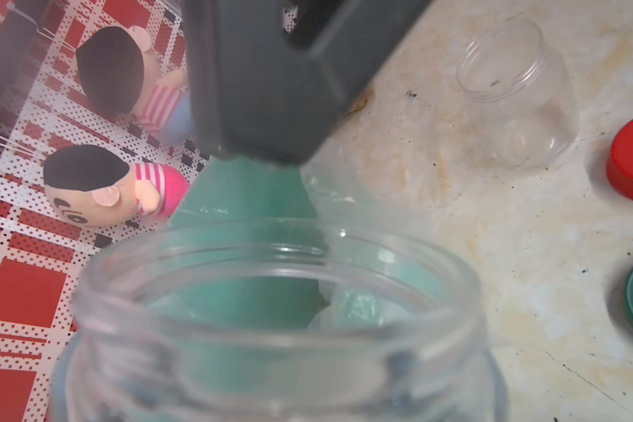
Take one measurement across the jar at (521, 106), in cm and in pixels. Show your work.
Real size: about 13.3 cm
Edges: (496, 29), (540, 165)
Apparent size = sqrt((540 - 496)^2 + (165 - 29)^2) = 143 px
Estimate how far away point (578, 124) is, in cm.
31.1
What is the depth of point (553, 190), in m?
0.319
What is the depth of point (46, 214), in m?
0.436
